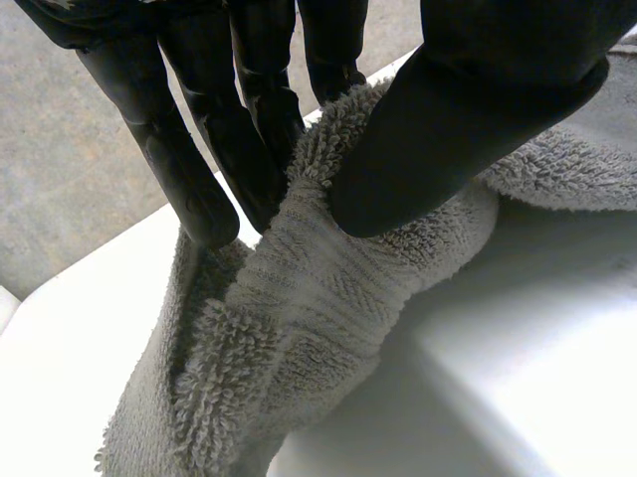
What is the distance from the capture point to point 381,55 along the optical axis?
2.630 feet

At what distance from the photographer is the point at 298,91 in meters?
0.763

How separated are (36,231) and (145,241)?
0.729 ft

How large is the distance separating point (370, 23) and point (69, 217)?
67.5 centimetres

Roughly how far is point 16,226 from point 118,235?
0.517 ft

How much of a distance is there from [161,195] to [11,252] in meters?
0.267

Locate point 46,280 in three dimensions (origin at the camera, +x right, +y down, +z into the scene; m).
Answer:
(-0.494, 0.071, 0.700)

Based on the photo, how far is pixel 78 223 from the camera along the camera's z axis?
0.693m

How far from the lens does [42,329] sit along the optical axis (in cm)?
51.7

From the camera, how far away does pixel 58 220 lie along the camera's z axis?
0.680 m

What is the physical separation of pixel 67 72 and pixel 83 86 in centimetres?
2.8

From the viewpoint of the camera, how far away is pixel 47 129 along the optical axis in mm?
631

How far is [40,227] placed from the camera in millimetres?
673

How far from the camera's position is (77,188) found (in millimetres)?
674

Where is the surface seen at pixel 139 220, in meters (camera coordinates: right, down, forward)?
(-0.337, -0.041, 0.730)

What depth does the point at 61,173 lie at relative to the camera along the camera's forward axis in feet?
2.160

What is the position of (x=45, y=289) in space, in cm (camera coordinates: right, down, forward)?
(-47.0, 8.2, 66.4)

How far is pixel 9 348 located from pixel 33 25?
474 millimetres
